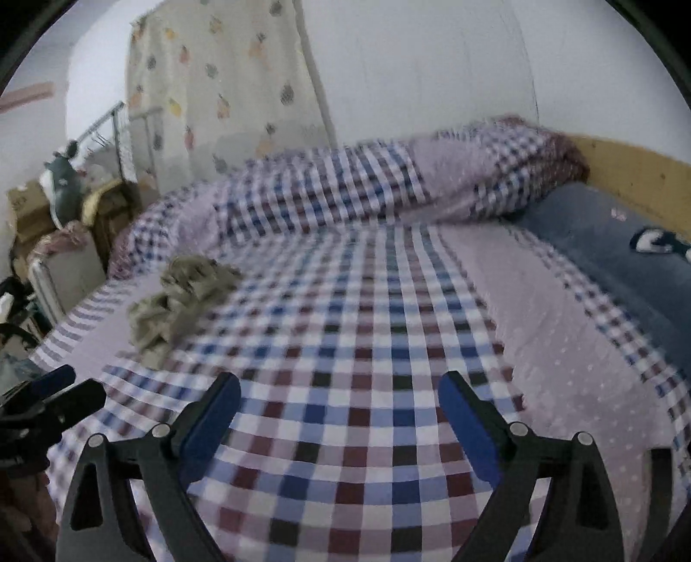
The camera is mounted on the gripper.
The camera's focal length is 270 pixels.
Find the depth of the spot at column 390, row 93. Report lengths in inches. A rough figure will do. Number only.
35
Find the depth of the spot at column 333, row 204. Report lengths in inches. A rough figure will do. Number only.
29
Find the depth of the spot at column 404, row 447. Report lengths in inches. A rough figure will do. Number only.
9
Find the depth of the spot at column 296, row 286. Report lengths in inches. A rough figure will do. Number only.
21
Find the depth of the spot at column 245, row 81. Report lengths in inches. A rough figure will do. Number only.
35
